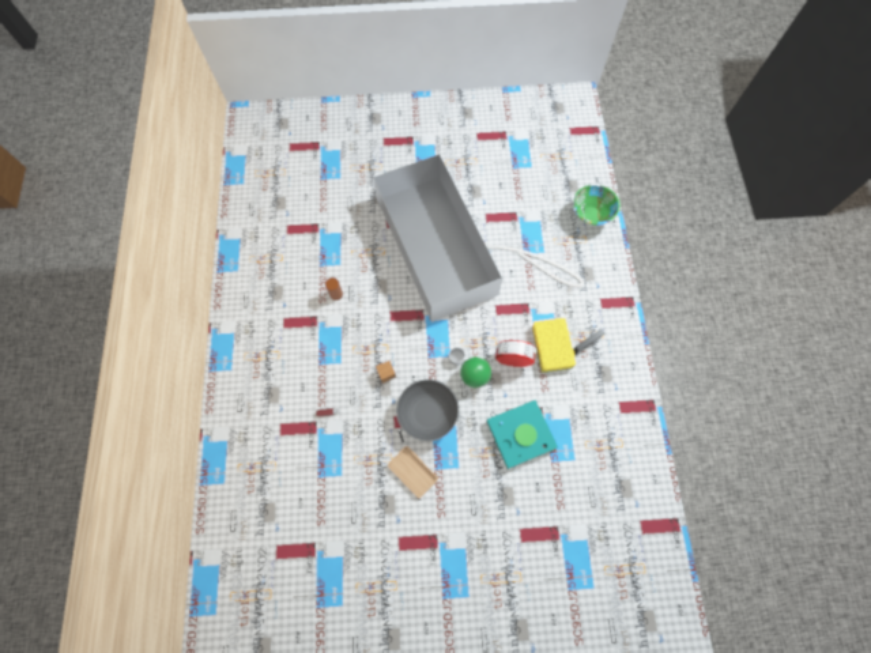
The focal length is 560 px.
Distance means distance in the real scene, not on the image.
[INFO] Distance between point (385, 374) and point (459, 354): 168 mm
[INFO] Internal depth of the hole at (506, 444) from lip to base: 6 mm
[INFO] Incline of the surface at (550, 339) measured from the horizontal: 0°
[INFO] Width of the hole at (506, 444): 20 mm
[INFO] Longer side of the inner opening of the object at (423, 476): 88 mm
